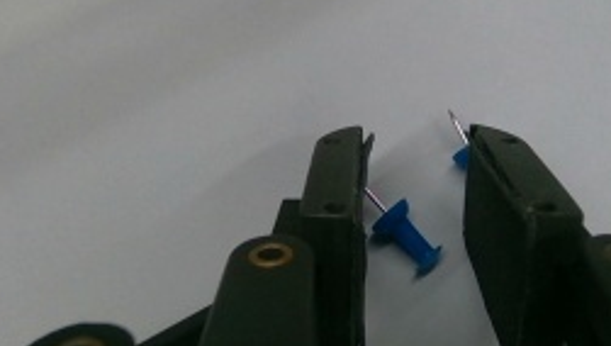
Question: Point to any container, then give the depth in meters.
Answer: No container in view, so I can't say.

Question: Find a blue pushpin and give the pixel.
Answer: (405,237)

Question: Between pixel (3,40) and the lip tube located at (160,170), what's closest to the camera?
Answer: I don't see the lip tube anywhere in the frame.

